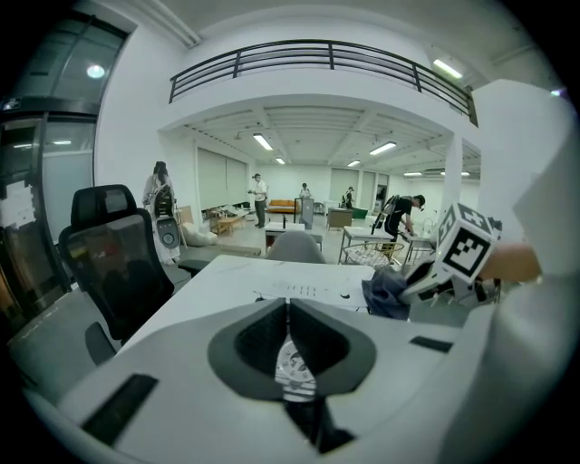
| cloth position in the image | (389, 293) |
